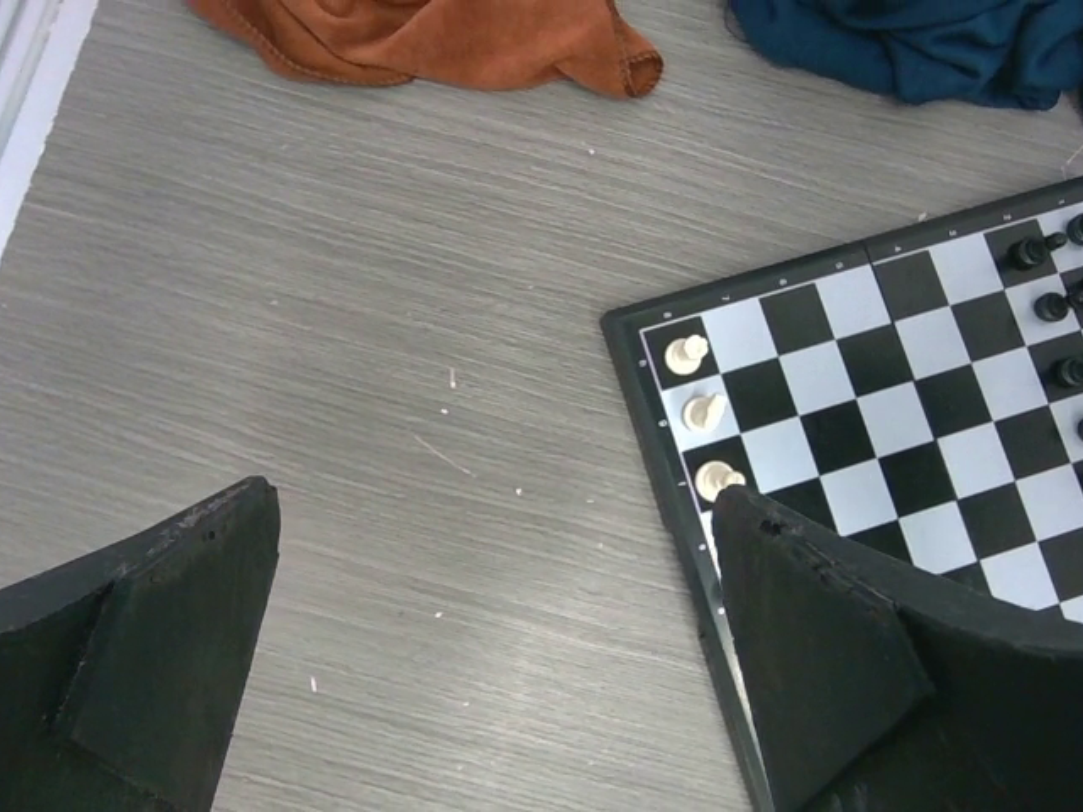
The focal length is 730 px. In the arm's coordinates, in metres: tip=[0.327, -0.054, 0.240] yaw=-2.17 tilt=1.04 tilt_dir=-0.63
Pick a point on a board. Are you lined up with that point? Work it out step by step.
Board: pixel (902, 418)
Spot straight below the gripper: (472, 519)
Gap right in the image ~ 0.217 m
Gap up in the image ~ 0.050 m
Image right, in the arm's axes = (cos(yaw), sin(yaw)) = (cos(-2.17), sin(-2.17)) = (-0.564, -0.826)
Image up, in the arm's axes = (-sin(yaw), cos(yaw)) = (0.826, -0.564)
Move = gap right * image right + gap up * image up = 0.217 * (-0.564, -0.826) + 0.050 * (0.826, -0.564) = (-0.081, -0.207) m
Target = tip + move = (0.327, -0.054) + (-0.081, -0.207) = (0.246, -0.261) m
Distance to move = sqrt((-0.081)**2 + (-0.207)**2) = 0.222 m
Lined up (within 0.02 m)? 0.222 >= 0.02, so no
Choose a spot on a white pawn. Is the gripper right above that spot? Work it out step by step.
White pawn: pixel (687, 351)
Spot straight below the gripper: (472, 519)
Gap right in the image ~ 0.100 m
Gap up in the image ~ 0.077 m
Image right, in the arm's axes = (cos(yaw), sin(yaw)) = (cos(-2.17), sin(-2.17)) = (-0.564, -0.826)
Image up, in the arm's axes = (-sin(yaw), cos(yaw)) = (0.826, -0.564)
Move = gap right * image right + gap up * image up = 0.100 * (-0.564, -0.826) + 0.077 * (0.826, -0.564) = (0.007, -0.126) m
Target = tip + move = (0.327, -0.054) + (0.007, -0.126) = (0.334, -0.180) m
Distance to move = sqrt(0.007**2 + (-0.126)**2) = 0.126 m
Lined up (within 0.02 m)? 0.126 >= 0.02, so no
